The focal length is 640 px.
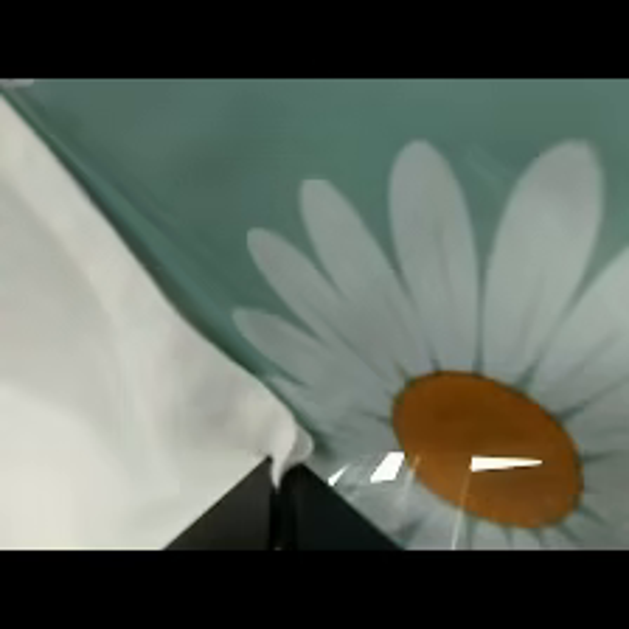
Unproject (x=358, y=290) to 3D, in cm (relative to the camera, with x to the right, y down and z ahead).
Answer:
(1.7, -1.2, 12.6)

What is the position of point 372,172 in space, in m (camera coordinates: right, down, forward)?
(0.017, -0.030, 0.109)

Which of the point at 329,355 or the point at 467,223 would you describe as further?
the point at 329,355

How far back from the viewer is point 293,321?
143 millimetres

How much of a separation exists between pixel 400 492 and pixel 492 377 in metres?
0.05

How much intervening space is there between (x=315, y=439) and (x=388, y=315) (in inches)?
1.88

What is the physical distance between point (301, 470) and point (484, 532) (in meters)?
0.05

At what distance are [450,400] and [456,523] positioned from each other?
1.46 inches

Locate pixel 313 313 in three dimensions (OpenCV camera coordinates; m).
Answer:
(0.009, -0.008, 0.137)

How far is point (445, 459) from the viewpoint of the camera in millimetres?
139

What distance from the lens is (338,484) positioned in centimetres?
16.7

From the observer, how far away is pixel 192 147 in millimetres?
130

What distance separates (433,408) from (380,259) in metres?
0.03

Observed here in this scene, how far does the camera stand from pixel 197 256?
14.9 centimetres

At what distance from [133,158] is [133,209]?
14 millimetres

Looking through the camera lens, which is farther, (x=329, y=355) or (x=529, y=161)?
(x=329, y=355)

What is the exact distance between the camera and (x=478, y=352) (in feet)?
0.39

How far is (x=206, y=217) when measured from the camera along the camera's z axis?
5.49 inches

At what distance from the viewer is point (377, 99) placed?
10.1cm

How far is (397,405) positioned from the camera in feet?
0.45
